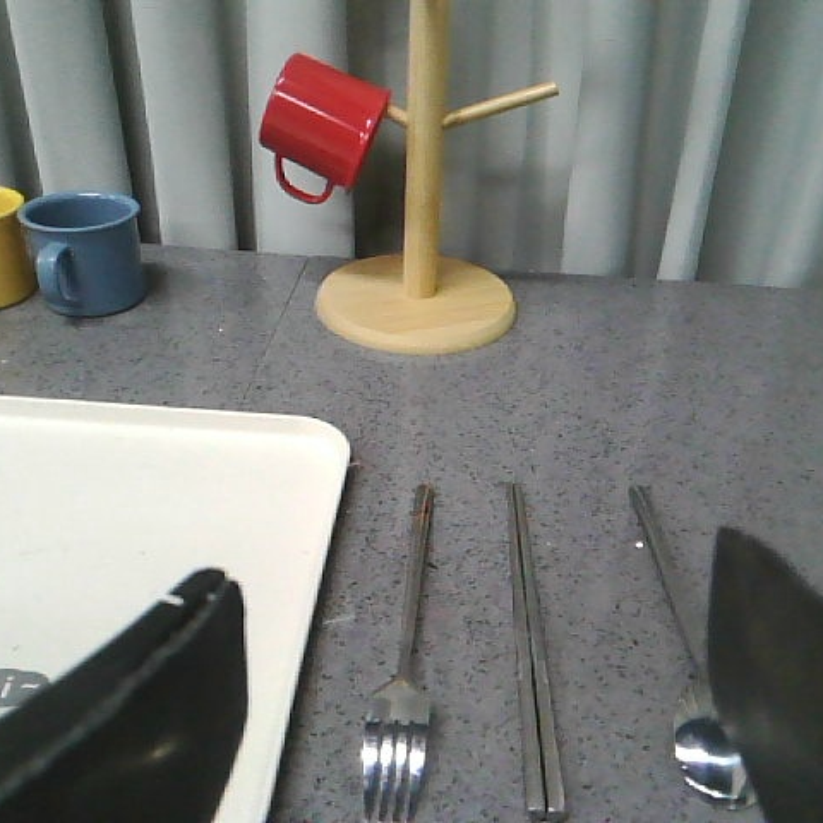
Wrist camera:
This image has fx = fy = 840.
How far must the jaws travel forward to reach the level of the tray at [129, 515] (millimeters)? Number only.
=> 271
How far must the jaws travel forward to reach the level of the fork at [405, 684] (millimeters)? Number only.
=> 182
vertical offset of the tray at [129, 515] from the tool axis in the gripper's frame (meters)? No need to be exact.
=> down by 0.13
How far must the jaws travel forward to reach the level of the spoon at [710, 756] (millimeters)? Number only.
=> 159
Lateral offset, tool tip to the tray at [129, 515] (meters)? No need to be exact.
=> left by 0.17
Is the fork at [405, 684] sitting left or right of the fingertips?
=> left
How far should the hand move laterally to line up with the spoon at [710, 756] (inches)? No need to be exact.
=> right by 4
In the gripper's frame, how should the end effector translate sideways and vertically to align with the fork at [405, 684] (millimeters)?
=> left by 29 and down by 161
